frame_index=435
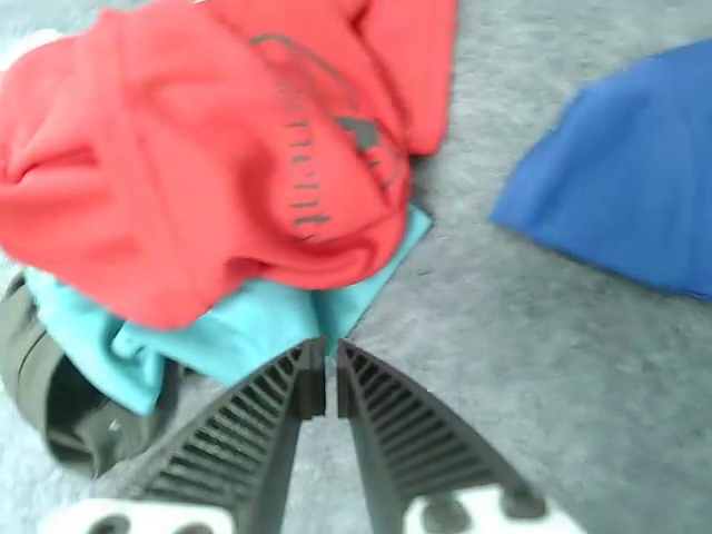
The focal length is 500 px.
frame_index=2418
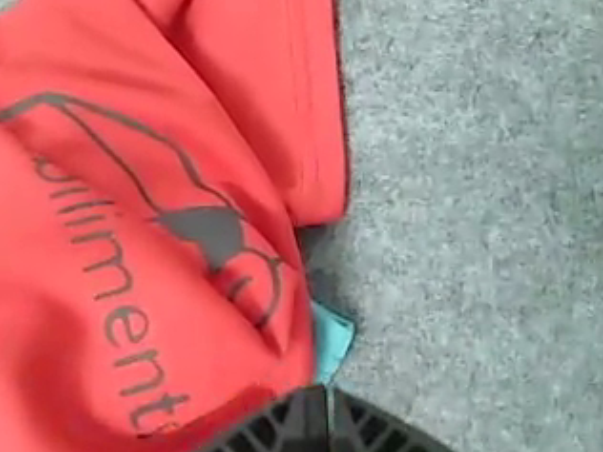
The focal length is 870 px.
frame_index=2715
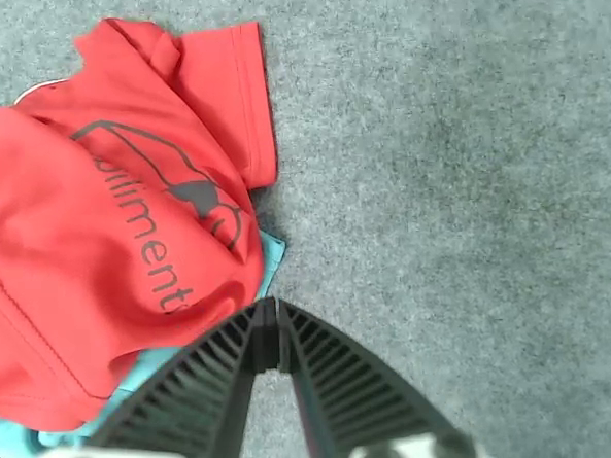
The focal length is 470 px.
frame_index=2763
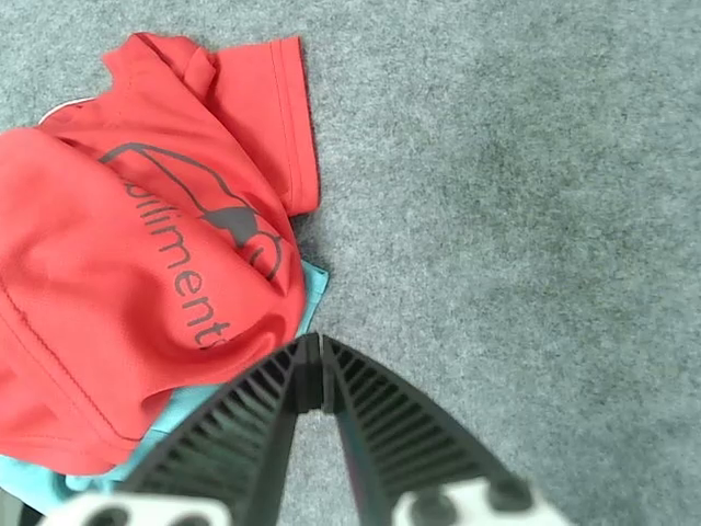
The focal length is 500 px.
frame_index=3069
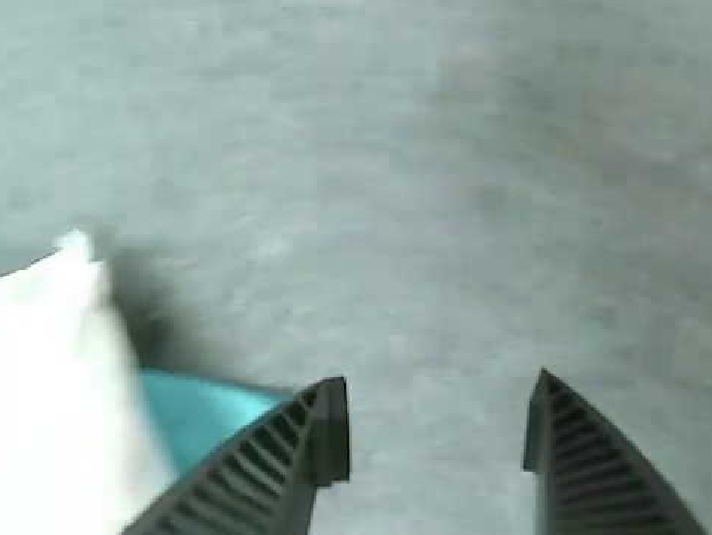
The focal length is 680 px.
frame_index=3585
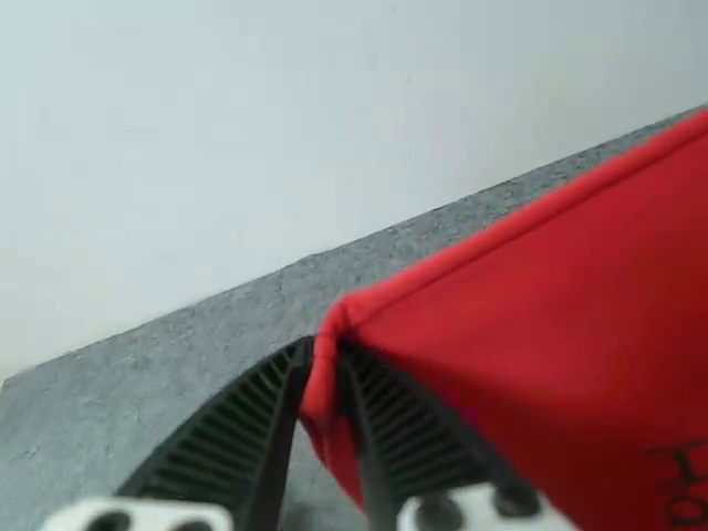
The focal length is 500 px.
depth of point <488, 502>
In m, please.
0.075 meters.

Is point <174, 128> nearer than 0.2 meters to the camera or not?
No.

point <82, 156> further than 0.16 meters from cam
Yes.

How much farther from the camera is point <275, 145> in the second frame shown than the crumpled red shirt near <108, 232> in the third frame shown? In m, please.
0.079 meters.

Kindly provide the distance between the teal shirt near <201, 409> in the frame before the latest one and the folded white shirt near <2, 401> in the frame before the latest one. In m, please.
0.063 meters.

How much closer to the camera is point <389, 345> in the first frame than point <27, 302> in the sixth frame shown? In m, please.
0.194 meters.

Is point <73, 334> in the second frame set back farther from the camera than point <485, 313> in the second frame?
No.

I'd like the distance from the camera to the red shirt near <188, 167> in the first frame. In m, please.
0.183 meters.

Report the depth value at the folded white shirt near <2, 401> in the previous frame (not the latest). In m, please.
0.219 meters.

